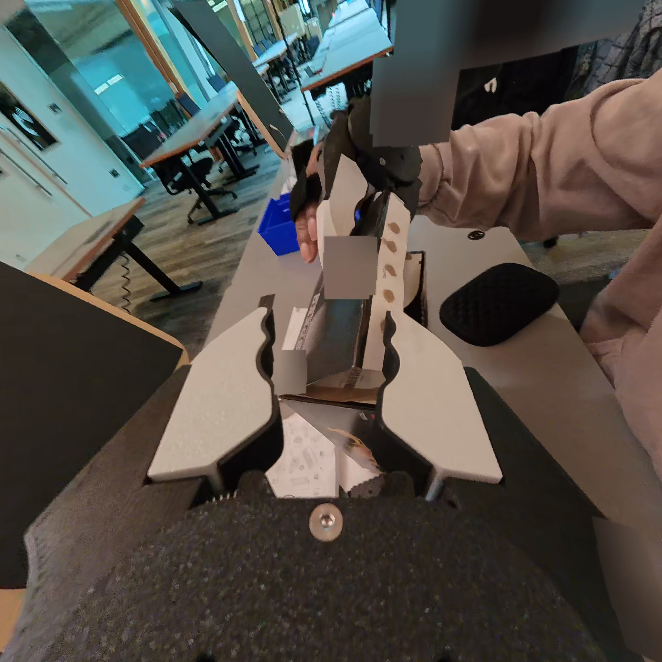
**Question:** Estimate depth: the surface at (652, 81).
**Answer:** That's 26cm.

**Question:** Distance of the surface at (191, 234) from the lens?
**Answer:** The depth is 328cm.

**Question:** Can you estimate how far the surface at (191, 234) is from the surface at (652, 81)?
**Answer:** ~370cm

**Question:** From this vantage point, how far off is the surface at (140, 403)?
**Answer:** It's roughly 38cm from the lens.

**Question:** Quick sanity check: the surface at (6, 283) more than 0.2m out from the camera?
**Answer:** Yep.

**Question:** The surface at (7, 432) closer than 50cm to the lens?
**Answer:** Yep.

